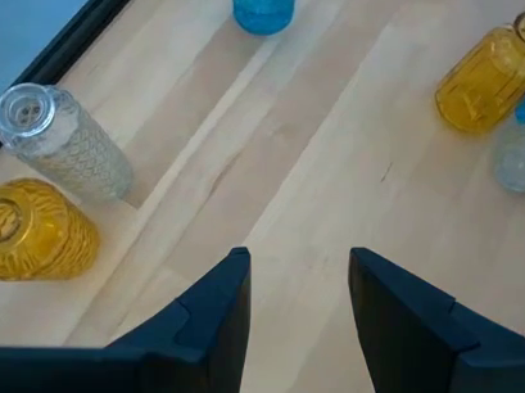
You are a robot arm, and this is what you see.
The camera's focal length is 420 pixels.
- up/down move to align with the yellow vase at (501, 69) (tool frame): up by 36mm
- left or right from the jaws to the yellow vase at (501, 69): right
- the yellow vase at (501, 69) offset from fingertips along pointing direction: 230mm
